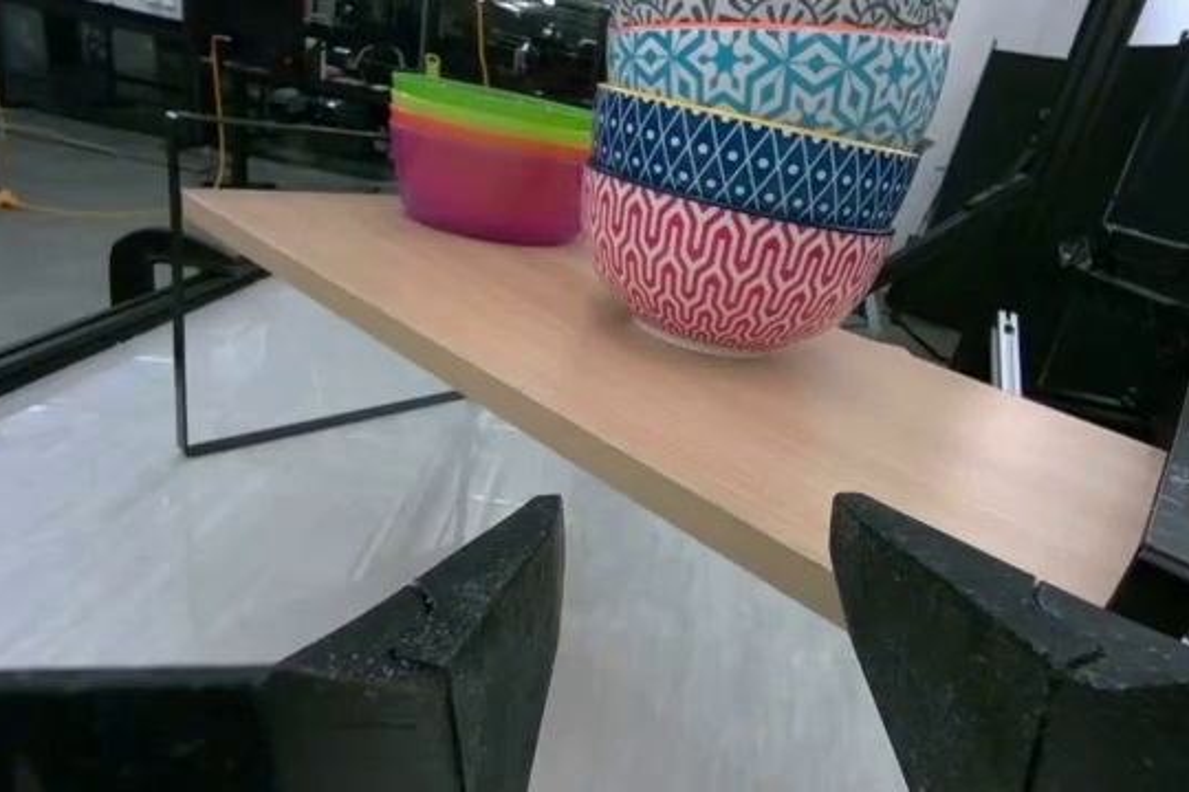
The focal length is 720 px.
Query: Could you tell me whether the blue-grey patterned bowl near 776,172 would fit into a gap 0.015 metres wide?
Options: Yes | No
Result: No
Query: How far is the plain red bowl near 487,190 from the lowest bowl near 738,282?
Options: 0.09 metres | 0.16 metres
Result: 0.16 metres
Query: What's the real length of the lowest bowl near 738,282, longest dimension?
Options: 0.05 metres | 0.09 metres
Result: 0.09 metres
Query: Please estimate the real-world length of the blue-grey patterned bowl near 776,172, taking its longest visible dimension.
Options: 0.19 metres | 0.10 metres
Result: 0.10 metres
